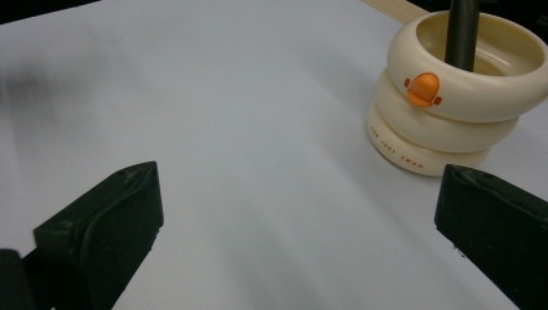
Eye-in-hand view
For the holder at <446, 116> and point <36, 51>, which is farther from the camera? point <36, 51>
Is point <190, 13> farther from the camera than point <235, 273>, or is it the other way around? point <190, 13>
In this picture, how far from the camera is point <367, 227> in cm? No need to be exact. 21 centimeters
distance camera point <353, 257>
Measure in cm. No need to be exact. 20 centimeters
Quick one: depth of point <217, 248> in cm? No need to be exact. 21 centimeters
